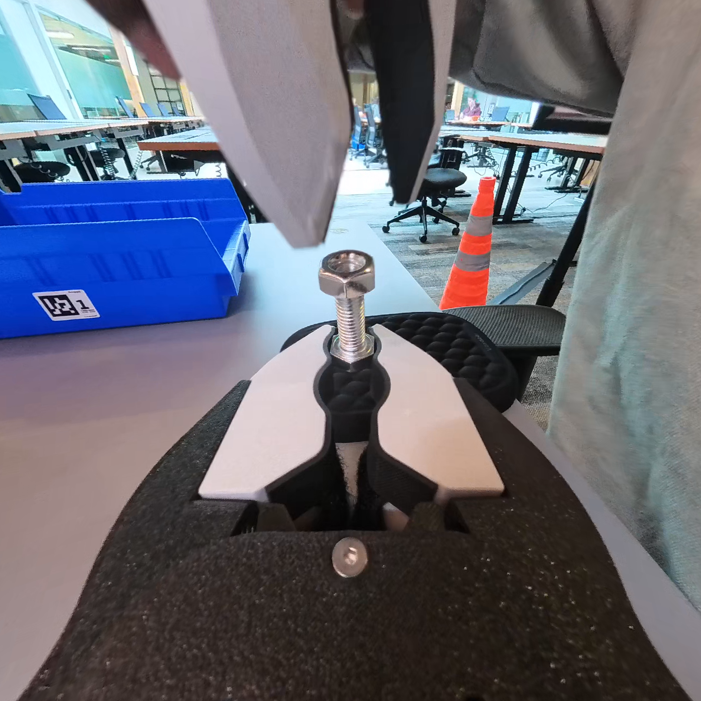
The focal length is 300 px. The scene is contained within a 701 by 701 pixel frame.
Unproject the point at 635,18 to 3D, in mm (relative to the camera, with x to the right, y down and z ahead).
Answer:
(153, -177, 159)

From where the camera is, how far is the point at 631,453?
17.2 centimetres

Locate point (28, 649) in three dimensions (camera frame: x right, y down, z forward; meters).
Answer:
(-0.129, 0.120, 0.121)

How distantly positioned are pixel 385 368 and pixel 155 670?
7.9cm

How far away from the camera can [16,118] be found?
372.8 cm

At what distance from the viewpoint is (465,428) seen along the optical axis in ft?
0.25

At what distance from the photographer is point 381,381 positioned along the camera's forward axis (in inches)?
3.87

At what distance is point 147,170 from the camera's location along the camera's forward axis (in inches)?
178.74

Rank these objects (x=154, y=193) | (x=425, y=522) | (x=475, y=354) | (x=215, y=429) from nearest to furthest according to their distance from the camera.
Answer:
(x=425, y=522) → (x=215, y=429) → (x=475, y=354) → (x=154, y=193)

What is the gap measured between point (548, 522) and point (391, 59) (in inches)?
4.39

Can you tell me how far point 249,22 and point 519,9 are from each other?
0.25 metres

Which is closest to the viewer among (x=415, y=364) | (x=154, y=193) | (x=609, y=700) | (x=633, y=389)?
(x=609, y=700)

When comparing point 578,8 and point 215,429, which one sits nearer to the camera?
point 215,429

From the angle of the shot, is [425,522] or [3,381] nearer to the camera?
[425,522]

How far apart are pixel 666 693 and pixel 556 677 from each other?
16 mm

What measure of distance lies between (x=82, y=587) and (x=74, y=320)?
24.8 cm

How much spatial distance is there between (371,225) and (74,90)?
5699 millimetres

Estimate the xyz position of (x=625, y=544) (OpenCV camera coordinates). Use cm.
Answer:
(13.7, 9.7, 14.8)

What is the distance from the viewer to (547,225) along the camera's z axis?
3008 millimetres

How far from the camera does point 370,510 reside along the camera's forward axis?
0.532 ft

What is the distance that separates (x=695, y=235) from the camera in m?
0.14

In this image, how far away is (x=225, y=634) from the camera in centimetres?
4.2

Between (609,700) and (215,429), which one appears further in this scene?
(215,429)
